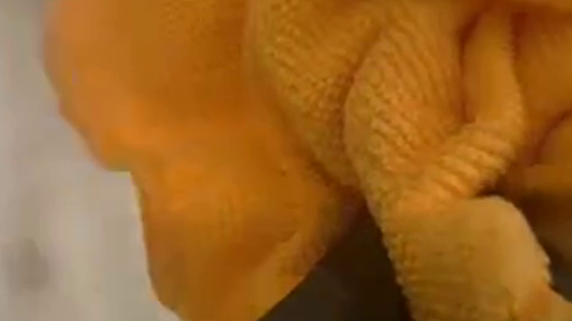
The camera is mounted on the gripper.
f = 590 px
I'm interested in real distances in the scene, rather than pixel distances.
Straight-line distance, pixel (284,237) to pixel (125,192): 33.1 centimetres.
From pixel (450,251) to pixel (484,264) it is 0.4 centimetres.
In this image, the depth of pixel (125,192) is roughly 42.1 centimetres.
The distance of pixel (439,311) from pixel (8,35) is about 42.1 centimetres.
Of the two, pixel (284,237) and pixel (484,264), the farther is pixel (284,237).
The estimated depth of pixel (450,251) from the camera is 7.3 centimetres.
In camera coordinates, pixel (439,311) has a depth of 7.1 centimetres.
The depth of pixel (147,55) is 12.9 centimetres.
